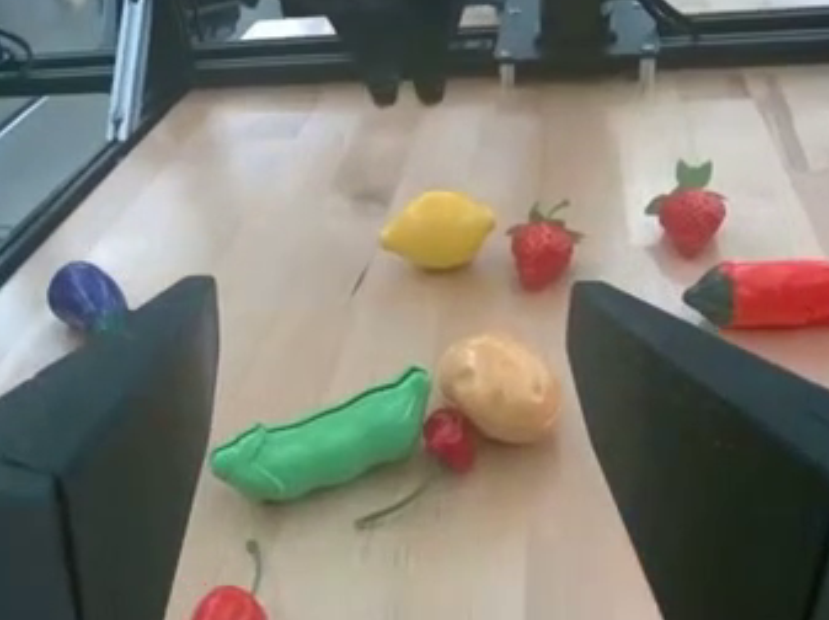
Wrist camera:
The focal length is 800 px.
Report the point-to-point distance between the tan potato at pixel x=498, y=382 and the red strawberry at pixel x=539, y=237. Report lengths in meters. 0.117
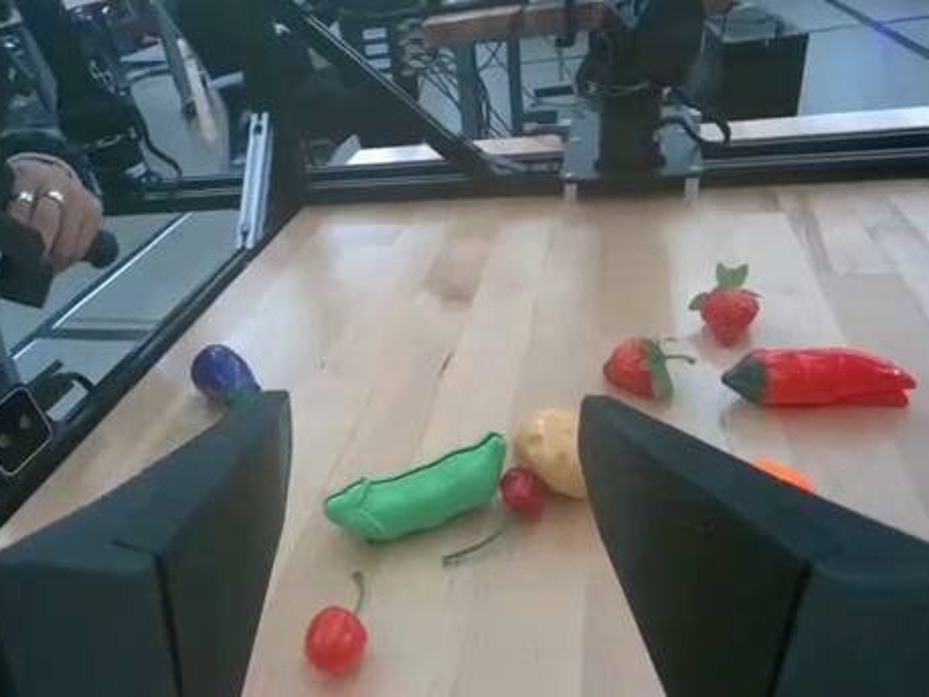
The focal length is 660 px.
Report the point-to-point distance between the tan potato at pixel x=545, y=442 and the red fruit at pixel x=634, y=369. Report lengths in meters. 0.091
